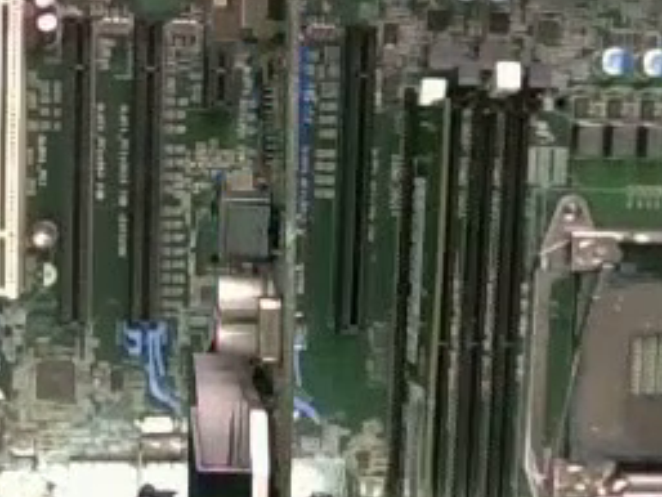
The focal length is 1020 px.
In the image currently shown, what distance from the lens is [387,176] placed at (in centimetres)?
30.8

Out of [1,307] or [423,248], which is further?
[423,248]

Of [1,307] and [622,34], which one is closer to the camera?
[1,307]

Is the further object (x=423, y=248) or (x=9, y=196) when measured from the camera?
(x=423, y=248)

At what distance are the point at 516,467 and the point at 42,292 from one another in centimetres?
15.5

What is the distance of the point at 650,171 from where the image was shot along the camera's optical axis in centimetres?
32.2

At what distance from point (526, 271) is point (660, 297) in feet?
0.137

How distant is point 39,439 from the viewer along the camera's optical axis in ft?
0.980

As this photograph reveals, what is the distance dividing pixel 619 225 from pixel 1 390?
0.634ft

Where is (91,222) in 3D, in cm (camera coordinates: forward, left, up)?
(29.2, 7.1, 0.8)

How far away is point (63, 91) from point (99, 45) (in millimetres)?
18

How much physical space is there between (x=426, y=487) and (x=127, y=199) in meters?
0.127

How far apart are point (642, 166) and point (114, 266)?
16.2cm

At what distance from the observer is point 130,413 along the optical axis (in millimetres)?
303

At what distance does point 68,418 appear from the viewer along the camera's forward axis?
0.982ft

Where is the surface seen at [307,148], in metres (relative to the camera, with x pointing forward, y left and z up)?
(0.302, 0.008, 0.030)

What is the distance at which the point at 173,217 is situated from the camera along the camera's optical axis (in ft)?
0.978

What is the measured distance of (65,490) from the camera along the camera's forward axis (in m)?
0.301

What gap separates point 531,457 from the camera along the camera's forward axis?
0.325 metres

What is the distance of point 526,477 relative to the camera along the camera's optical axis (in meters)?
0.325

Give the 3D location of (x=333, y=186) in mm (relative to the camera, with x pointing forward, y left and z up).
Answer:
(304, 0, 18)
